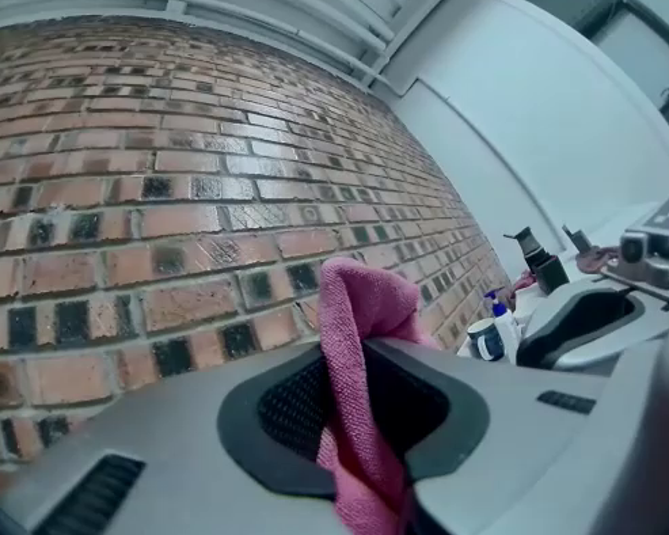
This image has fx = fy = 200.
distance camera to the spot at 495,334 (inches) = 15.5
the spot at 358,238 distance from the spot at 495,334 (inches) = 15.6
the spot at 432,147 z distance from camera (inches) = 50.8
